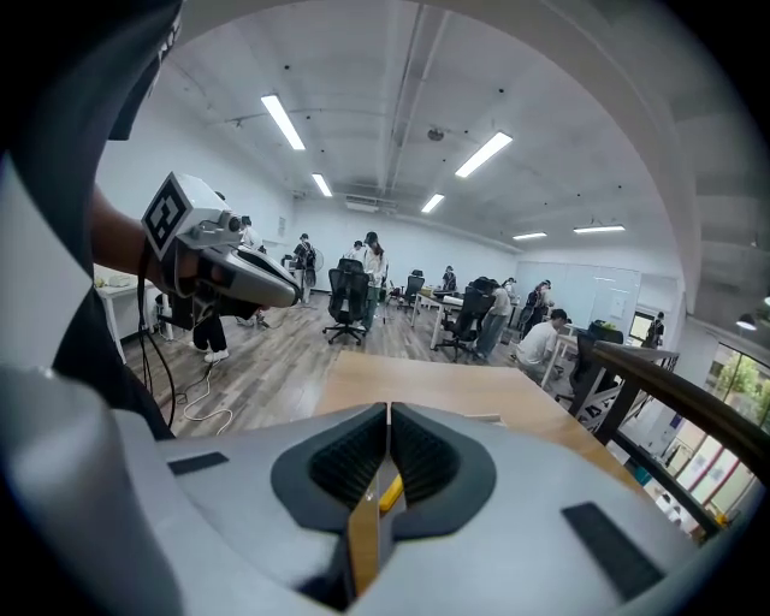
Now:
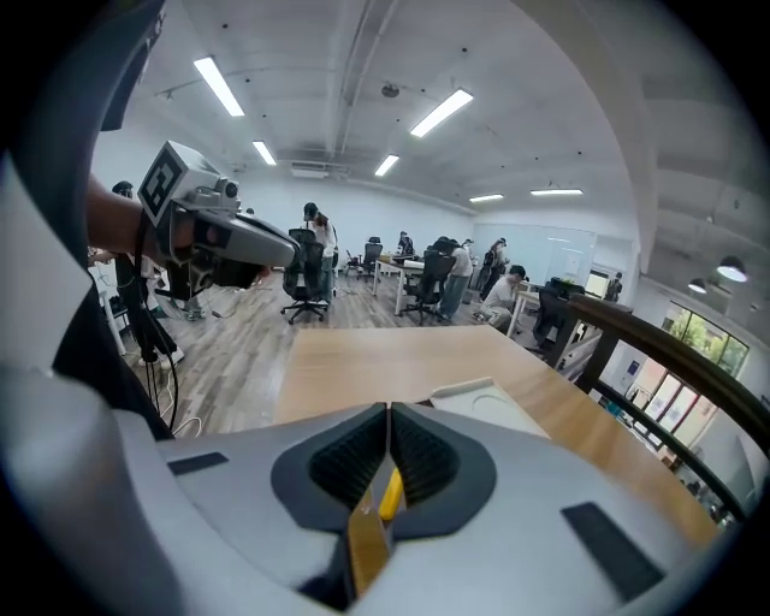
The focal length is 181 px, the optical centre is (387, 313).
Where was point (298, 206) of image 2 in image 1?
[351, 236]
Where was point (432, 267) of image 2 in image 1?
[471, 305]
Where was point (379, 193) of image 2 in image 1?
[425, 228]
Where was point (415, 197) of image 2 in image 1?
[459, 234]
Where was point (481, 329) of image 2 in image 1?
[508, 371]
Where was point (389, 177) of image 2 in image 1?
[434, 214]
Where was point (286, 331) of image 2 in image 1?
[325, 350]
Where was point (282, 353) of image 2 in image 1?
[318, 369]
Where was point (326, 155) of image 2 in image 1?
[378, 191]
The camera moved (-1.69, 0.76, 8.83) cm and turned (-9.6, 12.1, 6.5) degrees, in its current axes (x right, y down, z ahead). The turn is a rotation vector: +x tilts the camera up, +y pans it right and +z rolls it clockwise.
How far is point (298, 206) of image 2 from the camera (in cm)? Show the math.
In image 1: (351, 236)
Lens distortion: too large to triangulate
Depth ~ 428.3 cm
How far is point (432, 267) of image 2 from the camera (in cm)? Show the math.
In image 1: (471, 305)
Lens distortion: small
Without the rotation = (471, 305) rotated by (9.6, -12.1, -6.5) degrees = (427, 269)
Shift in x = 427 - 432 = -5 px, too small to triangulate
Depth ~ 225.0 cm
